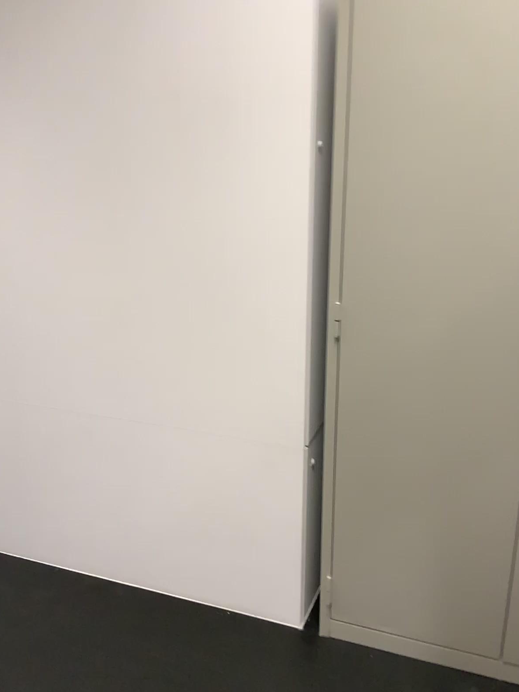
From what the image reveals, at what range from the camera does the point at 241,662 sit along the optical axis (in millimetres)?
1923

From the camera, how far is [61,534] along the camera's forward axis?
2.32m

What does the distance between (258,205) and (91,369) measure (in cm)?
73

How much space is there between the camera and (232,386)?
1.92 meters

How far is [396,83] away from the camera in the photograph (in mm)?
1527

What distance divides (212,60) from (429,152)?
0.57m

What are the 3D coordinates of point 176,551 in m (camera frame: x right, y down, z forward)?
(-0.26, 0.63, 2.16)

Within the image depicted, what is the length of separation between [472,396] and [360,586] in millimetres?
654

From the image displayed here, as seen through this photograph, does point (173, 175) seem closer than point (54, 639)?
Yes

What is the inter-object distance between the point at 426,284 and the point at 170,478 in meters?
0.97

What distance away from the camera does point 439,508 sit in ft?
5.87

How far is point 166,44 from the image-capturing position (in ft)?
5.58

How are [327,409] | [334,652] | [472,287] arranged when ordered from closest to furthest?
[472,287], [327,409], [334,652]

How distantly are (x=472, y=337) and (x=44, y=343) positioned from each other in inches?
49.1

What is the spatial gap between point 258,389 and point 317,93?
30.5 inches

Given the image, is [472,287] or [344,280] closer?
[472,287]

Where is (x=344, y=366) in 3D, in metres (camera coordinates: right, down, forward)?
(0.22, 0.05, 1.77)

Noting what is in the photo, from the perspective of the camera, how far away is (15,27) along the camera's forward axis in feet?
6.04

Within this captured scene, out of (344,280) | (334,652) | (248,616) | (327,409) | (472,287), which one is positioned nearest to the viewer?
(472,287)

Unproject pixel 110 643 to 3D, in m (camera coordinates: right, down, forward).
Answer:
(-0.42, 0.84, 1.99)

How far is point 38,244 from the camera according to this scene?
2.02 m

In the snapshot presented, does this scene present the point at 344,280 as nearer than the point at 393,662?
Yes

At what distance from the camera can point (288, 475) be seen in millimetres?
1944
